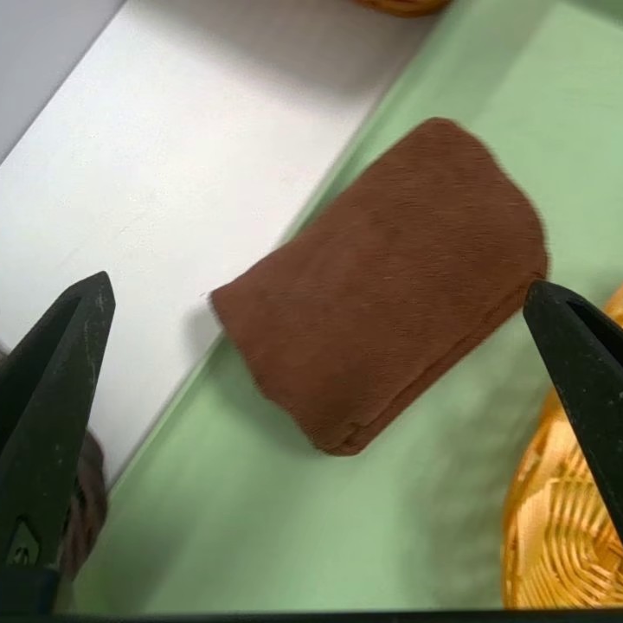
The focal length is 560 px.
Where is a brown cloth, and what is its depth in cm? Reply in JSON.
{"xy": [357, 312], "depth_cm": 20.4}
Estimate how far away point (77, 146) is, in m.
0.31
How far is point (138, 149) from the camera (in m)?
0.30
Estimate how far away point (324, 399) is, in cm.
20.5
